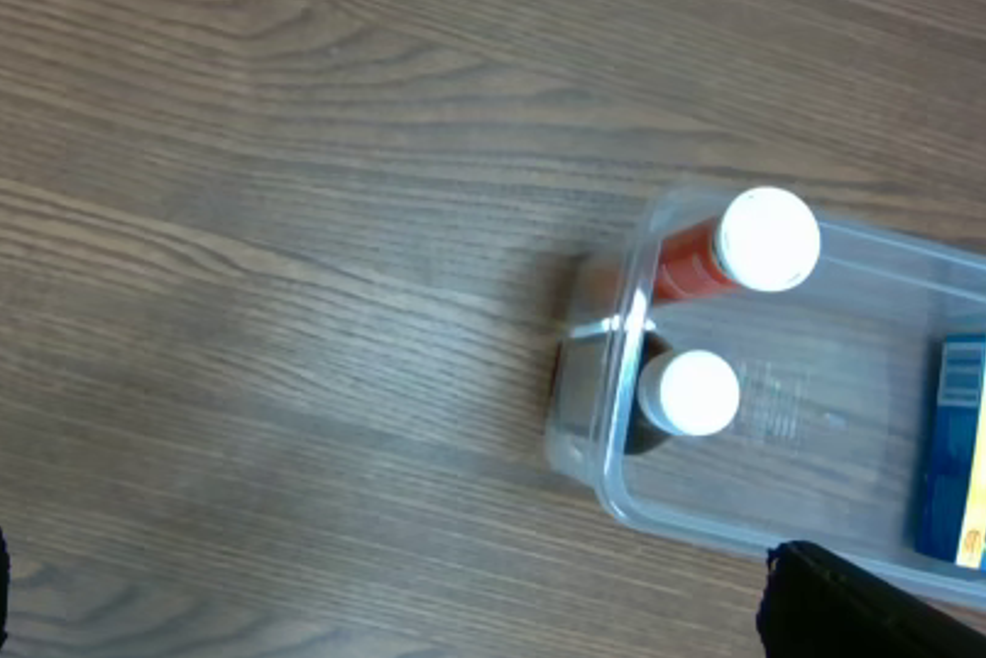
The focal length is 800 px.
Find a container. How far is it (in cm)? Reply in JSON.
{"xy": [806, 473], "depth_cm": 40.0}
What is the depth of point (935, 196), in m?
0.43
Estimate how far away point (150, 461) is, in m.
0.36
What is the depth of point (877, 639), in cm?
7.3
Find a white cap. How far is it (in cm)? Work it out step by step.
Pixel: (767, 236)
Opposite edges: (715, 238), (818, 238)
Size in pixels = 818 - 715 = 103 px
Real size ≈ 3.4 cm
Depth = focal length * real size / size in pixels = 800 * 3.4 / 103 = 26.4 cm
